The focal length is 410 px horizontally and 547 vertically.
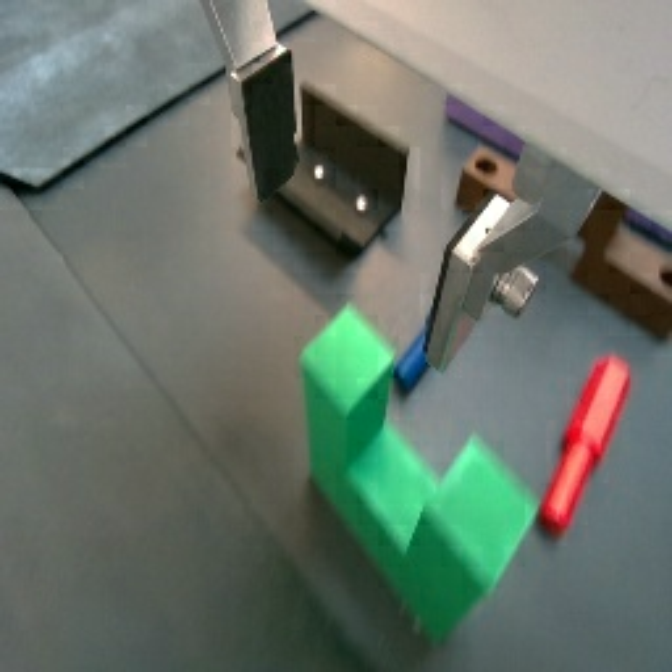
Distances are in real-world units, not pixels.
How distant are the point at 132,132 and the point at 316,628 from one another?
1.351ft

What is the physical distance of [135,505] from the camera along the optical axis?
0.665 ft

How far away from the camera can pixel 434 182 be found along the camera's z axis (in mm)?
388

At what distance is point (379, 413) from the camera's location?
0.201m

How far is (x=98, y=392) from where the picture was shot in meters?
0.247

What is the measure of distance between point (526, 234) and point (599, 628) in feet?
0.688

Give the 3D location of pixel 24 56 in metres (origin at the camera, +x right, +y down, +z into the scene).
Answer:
(-0.289, -0.200, 0.387)

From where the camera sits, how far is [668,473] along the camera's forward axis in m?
0.256

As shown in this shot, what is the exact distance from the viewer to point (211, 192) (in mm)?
388

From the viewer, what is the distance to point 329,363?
17.9 cm

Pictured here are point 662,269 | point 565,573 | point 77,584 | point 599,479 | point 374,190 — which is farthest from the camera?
point 374,190

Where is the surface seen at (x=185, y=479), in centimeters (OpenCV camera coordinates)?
(-8.2, 6.1, 23.3)

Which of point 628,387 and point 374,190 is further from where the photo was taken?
point 374,190

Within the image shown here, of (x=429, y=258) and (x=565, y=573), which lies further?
(x=429, y=258)

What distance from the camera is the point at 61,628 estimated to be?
14.9cm

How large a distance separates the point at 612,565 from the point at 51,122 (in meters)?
0.529

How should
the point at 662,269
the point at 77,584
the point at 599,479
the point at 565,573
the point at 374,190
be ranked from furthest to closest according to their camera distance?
1. the point at 374,190
2. the point at 662,269
3. the point at 599,479
4. the point at 565,573
5. the point at 77,584

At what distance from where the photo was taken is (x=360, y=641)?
0.718 ft

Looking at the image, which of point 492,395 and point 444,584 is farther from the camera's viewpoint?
point 492,395

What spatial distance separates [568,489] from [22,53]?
0.528 metres

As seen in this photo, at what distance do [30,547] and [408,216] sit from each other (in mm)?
315

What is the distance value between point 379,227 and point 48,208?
0.310m

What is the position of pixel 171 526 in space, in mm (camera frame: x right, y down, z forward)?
(-79, 72, 205)
